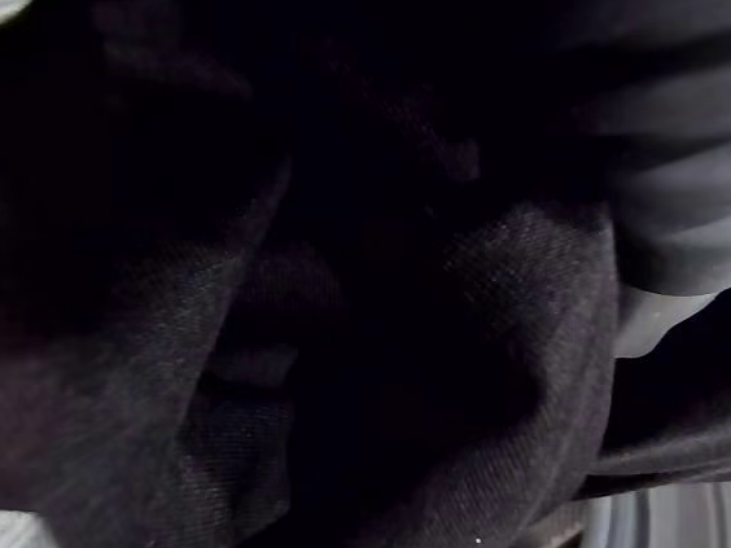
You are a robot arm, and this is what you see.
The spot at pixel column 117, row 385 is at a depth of 7.5 cm.
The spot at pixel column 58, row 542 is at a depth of 5.8 cm.
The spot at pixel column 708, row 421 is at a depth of 7.9 cm.
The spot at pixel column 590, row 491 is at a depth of 10.2 cm.
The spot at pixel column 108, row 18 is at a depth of 6.8 cm.
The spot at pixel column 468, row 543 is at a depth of 6.0 cm.
